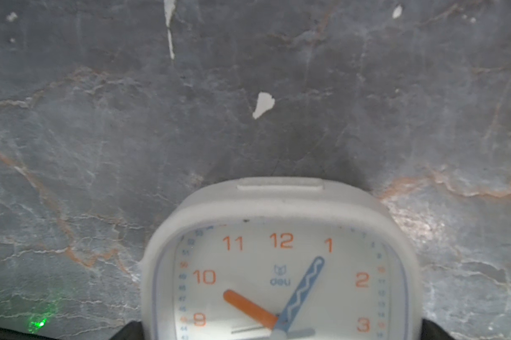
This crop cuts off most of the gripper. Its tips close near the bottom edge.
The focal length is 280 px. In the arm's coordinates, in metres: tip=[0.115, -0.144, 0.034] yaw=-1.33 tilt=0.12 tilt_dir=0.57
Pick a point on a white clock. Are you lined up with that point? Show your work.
White clock: at (280, 301)
Spot straight below the gripper: (281, 331)
Error right in the image ≈ 0.000 m
Error up in the image ≈ 0.011 m
Image right, in the arm's axes = (cos(yaw), sin(yaw)) = (cos(-1.33), sin(-1.33)) = (0.238, -0.971)
Image up, in the arm's axes = (-sin(yaw), cos(yaw)) = (0.971, 0.238)
Move = error right × image right + error up × image up = 0.000 × (0.238, -0.971) + 0.011 × (0.971, 0.238) = (0.011, 0.003) m
New position = tip + move = (0.115, -0.144) + (0.011, 0.003) = (0.126, -0.141) m
Distance to move = √(0.011² + 0.003²) = 0.011 m
Lined up (within 0.02 m)? 0.011 < 0.02, so yes
